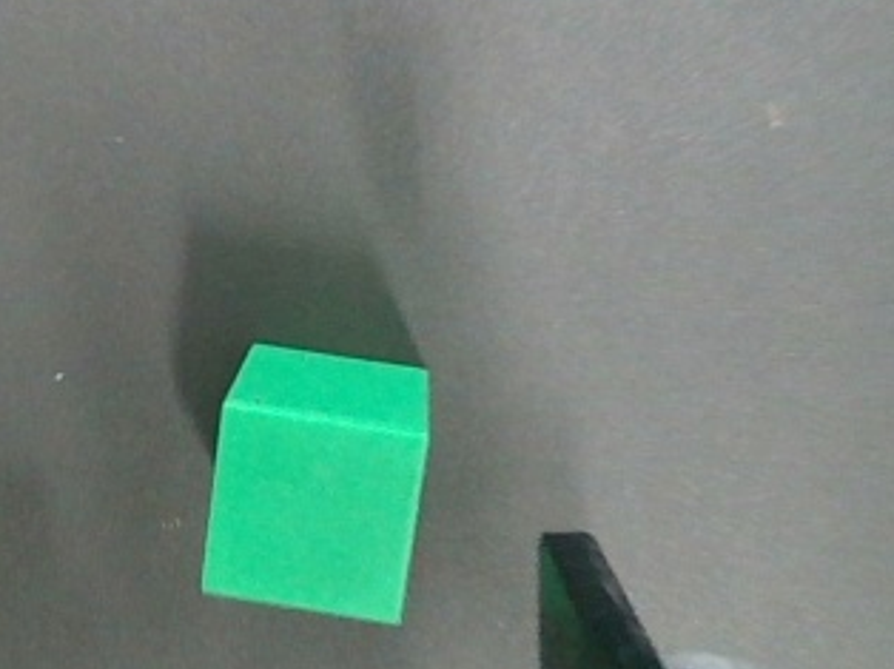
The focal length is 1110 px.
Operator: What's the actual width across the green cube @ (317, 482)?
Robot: 3.5 cm
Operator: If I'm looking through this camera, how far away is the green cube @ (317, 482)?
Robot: 18.5 cm
